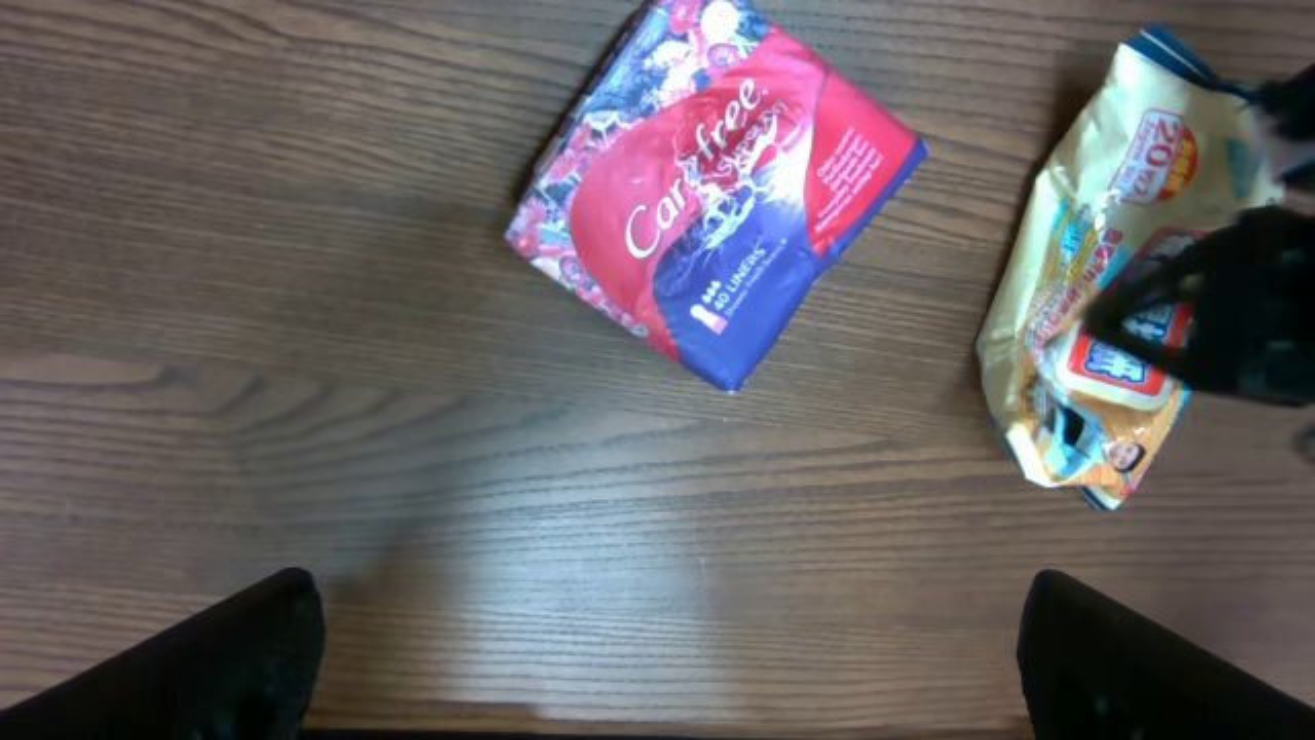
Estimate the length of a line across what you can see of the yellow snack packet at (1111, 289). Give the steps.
True size ~ 20.0 cm
Endpoints: (1025, 473), (1213, 73)
Apparent size = sqrt((1213 - 1025)**2 + (473 - 73)**2) = 442 px
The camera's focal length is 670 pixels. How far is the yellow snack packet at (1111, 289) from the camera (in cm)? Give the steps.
Depth = focal length * true size / apparent size = 670 * 20.0 / 442 = 30.3 cm
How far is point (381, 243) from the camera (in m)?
0.302
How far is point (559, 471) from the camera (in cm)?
34.5
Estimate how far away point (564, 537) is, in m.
0.357
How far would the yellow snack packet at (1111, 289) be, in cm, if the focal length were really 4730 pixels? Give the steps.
Depth = focal length * true size / apparent size = 4730 * 20.0 / 442 = 214.0 cm
